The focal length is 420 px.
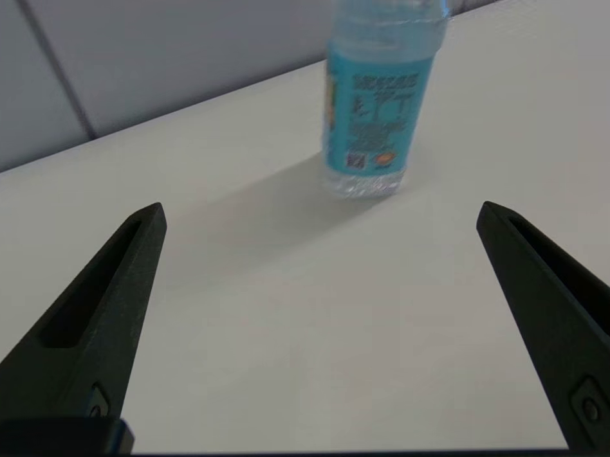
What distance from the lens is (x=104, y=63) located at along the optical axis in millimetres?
306

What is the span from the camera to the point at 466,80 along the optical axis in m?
0.386

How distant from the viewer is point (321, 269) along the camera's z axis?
0.265 metres

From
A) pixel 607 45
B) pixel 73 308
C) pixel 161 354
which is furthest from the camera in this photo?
pixel 607 45

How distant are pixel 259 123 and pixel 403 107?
0.479ft

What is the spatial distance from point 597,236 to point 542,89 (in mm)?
164

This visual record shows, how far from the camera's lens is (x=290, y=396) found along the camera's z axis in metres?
0.218

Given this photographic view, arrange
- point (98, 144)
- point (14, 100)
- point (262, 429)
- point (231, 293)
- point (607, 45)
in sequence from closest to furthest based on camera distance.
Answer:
point (262, 429) → point (231, 293) → point (14, 100) → point (98, 144) → point (607, 45)

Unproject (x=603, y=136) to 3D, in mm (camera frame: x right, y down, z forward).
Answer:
(241, -74, 340)

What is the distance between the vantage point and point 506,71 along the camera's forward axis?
1.293ft

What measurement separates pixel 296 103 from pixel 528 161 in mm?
193

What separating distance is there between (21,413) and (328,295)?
203 millimetres

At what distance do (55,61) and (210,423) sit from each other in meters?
0.264

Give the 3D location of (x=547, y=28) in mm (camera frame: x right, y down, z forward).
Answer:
(253, -209, 439)

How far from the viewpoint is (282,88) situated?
1.240 feet

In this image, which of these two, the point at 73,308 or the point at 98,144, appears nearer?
the point at 73,308

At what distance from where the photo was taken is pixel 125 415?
0.211m

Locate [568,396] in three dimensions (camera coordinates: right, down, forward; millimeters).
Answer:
(51, 33, 81)

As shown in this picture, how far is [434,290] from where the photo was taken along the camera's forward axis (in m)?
0.256

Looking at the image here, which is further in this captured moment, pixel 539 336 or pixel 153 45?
pixel 153 45

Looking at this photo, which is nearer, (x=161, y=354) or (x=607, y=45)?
(x=161, y=354)

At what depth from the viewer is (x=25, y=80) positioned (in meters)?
0.285

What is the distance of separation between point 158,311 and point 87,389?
18.7cm
